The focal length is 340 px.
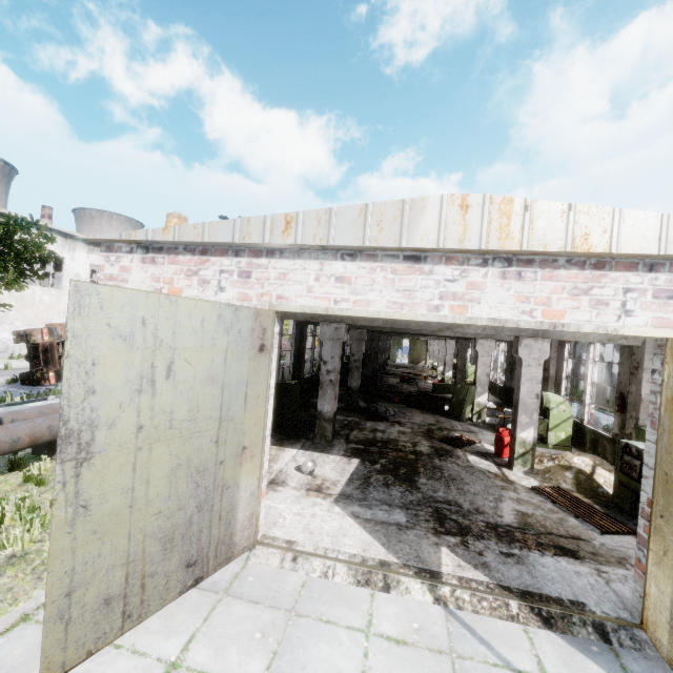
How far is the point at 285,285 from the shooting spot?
5.50 metres

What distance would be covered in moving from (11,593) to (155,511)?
2410 mm

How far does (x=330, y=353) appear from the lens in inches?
430

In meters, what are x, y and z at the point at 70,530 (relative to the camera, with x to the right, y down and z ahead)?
(-2.57, 1.88, 3.26)

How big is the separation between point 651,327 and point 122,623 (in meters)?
7.39

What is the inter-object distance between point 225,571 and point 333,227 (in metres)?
5.41

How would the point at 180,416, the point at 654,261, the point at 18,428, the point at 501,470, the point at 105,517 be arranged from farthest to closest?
the point at 501,470, the point at 18,428, the point at 654,261, the point at 180,416, the point at 105,517

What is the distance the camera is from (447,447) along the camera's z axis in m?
11.6

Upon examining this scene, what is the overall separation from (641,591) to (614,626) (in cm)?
60

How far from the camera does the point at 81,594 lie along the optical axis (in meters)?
3.38

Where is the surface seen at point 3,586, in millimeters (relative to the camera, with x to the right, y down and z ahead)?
(-4381, 3288, 4430)

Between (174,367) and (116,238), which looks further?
(116,238)

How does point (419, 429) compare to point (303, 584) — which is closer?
point (303, 584)

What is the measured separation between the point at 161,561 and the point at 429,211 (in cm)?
573

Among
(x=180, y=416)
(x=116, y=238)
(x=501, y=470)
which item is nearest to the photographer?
(x=180, y=416)

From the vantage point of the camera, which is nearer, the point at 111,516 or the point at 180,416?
the point at 111,516

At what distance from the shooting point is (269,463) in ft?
29.4

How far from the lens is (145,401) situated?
3.79 metres

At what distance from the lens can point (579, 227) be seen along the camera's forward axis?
4.43 meters

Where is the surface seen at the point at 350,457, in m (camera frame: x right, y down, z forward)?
(0.41, 3.55, 9.84)

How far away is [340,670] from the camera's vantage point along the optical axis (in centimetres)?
368

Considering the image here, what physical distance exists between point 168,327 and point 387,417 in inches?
479

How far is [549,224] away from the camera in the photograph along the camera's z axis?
451 cm
